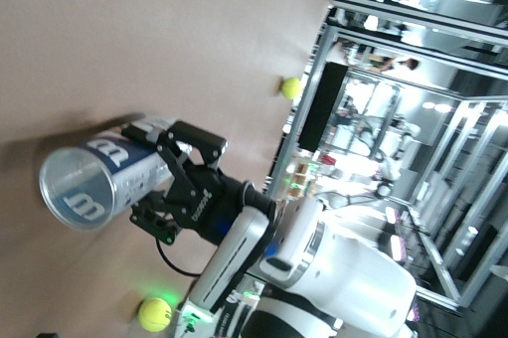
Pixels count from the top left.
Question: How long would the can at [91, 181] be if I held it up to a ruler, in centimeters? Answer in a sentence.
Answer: Measured along its longest side, the can at [91, 181] is about 11.0 centimeters.

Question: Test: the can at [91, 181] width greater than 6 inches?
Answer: no

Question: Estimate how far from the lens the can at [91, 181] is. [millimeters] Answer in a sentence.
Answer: From where the picture was taken, the can at [91, 181] is about 340 millimeters away.

